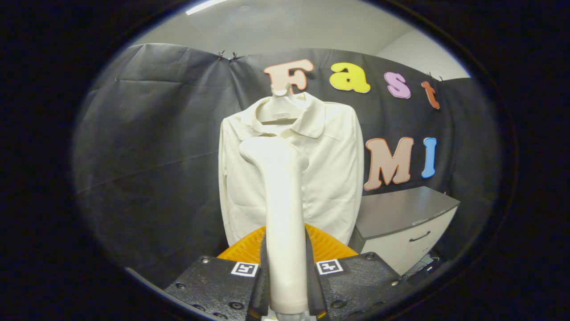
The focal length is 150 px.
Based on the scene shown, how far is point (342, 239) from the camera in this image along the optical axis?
1.048 feet

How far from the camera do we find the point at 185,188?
438mm

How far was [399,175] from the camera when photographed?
2.154ft

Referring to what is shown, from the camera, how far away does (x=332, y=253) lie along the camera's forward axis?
0.249 ft

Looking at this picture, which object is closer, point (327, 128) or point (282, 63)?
point (327, 128)

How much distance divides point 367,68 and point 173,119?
1041mm

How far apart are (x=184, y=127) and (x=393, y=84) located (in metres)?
1.130

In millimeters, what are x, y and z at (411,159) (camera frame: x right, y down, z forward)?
(748, -16, 628)

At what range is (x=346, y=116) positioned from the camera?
343 millimetres

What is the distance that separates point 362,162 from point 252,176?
0.981 ft

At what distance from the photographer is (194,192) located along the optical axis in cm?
46.4

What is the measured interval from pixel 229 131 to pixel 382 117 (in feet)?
2.435

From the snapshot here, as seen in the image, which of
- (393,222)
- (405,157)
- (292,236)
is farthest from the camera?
(405,157)

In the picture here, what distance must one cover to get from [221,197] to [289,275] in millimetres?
397

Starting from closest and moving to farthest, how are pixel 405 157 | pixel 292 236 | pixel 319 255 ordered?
1. pixel 319 255
2. pixel 292 236
3. pixel 405 157

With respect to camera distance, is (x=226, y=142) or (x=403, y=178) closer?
(x=226, y=142)

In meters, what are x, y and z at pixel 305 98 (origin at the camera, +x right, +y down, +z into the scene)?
(0.053, -0.193, 0.360)

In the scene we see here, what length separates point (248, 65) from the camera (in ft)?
2.246

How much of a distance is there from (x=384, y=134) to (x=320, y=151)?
0.556 m

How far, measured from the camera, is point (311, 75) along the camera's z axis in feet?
2.152

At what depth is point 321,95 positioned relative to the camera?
66.3cm

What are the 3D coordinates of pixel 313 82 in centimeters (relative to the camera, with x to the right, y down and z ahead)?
(14.7, -47.7, 66.0)
